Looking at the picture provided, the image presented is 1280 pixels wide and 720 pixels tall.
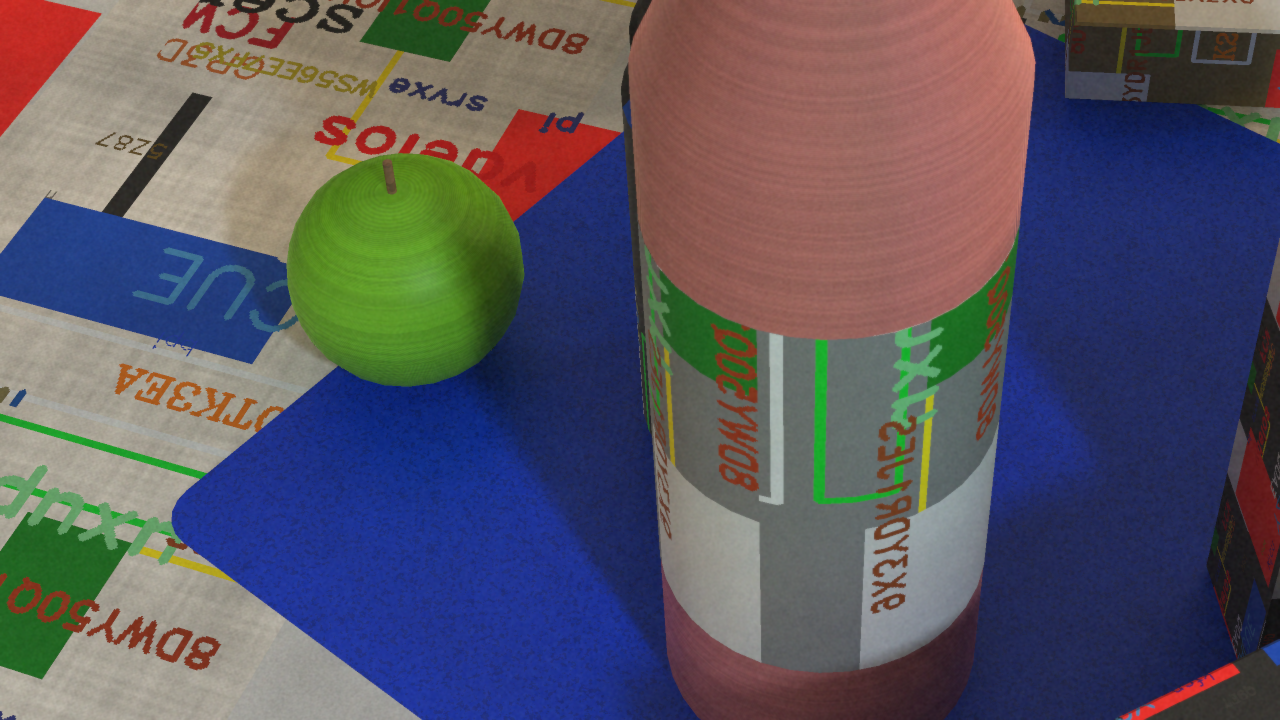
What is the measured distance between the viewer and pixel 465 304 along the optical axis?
0.597m

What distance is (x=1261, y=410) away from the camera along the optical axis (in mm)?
518

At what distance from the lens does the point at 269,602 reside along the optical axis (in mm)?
585

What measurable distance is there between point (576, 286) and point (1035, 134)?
0.484ft

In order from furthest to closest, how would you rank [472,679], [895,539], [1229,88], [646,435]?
[1229,88] → [646,435] → [472,679] → [895,539]

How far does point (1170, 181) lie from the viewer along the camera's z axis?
67.2 centimetres

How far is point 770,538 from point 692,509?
0.020 meters

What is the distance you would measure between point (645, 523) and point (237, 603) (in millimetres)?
106

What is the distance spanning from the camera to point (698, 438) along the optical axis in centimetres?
47.3

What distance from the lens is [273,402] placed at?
2.070ft

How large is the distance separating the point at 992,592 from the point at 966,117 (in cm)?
19.9

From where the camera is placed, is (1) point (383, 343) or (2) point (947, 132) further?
(1) point (383, 343)

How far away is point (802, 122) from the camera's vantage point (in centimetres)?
40.2

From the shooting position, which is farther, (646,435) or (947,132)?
(646,435)

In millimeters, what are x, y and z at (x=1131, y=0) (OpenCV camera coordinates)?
(145, -106, 681)

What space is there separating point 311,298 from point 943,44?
0.246m

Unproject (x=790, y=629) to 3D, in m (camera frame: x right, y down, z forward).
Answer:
(0.033, 0.059, 0.504)

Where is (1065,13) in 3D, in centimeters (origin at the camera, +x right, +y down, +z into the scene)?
(13.3, -10.8, 72.1)

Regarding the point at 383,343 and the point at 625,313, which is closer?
the point at 383,343

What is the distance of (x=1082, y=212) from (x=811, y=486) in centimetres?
22.9

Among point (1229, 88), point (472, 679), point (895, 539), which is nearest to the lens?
point (895, 539)

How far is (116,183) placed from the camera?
693 mm

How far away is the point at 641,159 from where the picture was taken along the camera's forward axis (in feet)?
1.427
